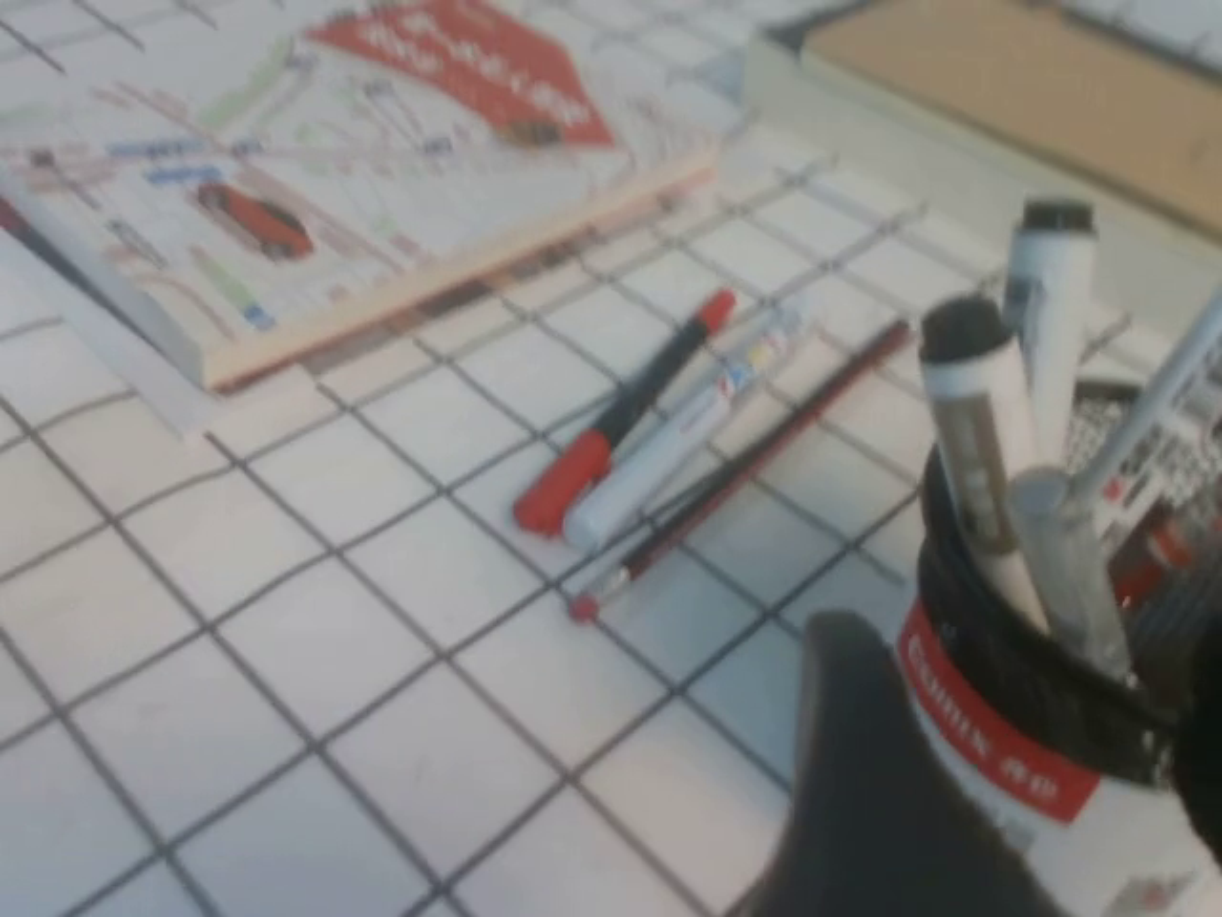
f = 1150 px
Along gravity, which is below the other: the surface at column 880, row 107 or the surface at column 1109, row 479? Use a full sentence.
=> Of the surface at column 880, row 107 and the surface at column 1109, row 479, the surface at column 880, row 107 is lower.
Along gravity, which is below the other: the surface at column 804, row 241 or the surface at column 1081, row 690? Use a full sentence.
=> The one that's lower is the surface at column 804, row 241.
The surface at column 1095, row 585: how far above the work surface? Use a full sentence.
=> The surface at column 1095, row 585 is 4.4 inches above the work surface.
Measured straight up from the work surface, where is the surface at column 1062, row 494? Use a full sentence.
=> The surface at column 1062, row 494 is 5.0 inches above the work surface.
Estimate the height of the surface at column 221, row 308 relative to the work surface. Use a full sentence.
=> The surface at column 221, row 308 is 0.8 inches above the work surface.
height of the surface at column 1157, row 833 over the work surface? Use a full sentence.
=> The surface at column 1157, row 833 is 2.5 inches above the work surface.
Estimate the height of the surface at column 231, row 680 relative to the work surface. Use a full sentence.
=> The surface at column 231, row 680 is 0.0 inches above the work surface.
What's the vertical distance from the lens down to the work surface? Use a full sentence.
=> The camera is 9.7 inches above the work surface.
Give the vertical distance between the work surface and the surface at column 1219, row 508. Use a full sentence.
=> The surface at column 1219, row 508 is 3.6 inches above the work surface.
